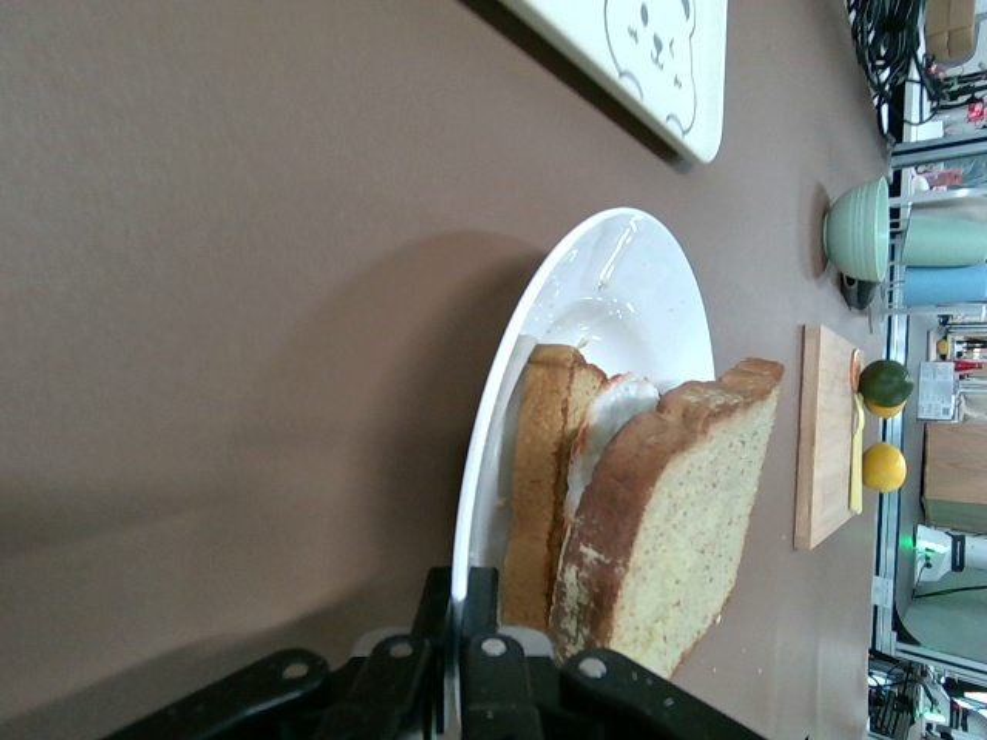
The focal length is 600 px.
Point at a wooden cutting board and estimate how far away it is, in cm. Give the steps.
Location: (824, 512)
Opposite edges: (822, 539), (830, 330)
Span in the image = √((830 - 822)² + (539 - 330)²) = 209 px
True span ≈ 23.5 cm
Depth = focal length × true span / span in the image = 600 × 23.5 / 209 = 67.5 cm
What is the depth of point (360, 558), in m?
0.171
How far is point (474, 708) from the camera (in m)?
0.092
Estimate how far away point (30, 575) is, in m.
0.111
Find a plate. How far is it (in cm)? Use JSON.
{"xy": [611, 293], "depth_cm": 22.4}
